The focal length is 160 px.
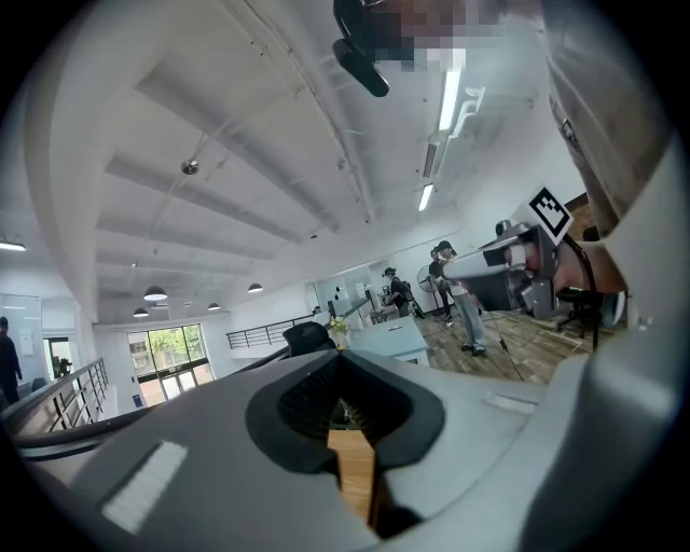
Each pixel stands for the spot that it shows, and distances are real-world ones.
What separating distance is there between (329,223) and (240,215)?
254.1cm

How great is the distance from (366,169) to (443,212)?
3.25 metres

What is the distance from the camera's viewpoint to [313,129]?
6.268 ft

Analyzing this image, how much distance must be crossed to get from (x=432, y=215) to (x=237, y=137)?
5.35m

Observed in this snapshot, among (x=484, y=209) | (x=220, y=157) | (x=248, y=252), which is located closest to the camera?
(x=220, y=157)

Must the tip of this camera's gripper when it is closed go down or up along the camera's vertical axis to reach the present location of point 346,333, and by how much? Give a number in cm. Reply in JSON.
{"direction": "down", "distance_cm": 52.9}

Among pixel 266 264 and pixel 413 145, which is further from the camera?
pixel 266 264

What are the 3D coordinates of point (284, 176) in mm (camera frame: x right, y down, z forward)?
(-1108, -1882, 2711)

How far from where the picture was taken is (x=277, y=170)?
2533 mm

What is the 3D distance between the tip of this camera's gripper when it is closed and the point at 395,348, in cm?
124.3

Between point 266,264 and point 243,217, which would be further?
point 266,264

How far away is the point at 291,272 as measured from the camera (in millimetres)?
5822

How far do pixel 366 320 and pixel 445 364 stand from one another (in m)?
1.38

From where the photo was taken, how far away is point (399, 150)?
99.40 inches

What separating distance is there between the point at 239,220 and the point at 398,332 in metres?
3.95

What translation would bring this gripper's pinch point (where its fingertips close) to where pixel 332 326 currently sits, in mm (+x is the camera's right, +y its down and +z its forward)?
(-110, 457, 1486)

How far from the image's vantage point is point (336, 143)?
1991mm

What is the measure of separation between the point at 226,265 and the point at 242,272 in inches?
26.00

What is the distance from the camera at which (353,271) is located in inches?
218.89

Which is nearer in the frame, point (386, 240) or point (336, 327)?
point (336, 327)

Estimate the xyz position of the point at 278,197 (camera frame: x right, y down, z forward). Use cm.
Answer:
(-142.9, -174.1, 330.7)

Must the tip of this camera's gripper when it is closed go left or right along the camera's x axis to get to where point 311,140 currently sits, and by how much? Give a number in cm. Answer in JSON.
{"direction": "left", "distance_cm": 50.2}

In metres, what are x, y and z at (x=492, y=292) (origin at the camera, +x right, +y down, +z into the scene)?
(0.173, 0.020, 0.149)

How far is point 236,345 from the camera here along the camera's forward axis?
19.662 feet

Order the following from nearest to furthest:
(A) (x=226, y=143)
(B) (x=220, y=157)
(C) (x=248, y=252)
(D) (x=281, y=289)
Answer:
(A) (x=226, y=143), (B) (x=220, y=157), (C) (x=248, y=252), (D) (x=281, y=289)

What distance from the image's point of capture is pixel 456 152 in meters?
2.45

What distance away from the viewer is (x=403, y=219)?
4964 mm
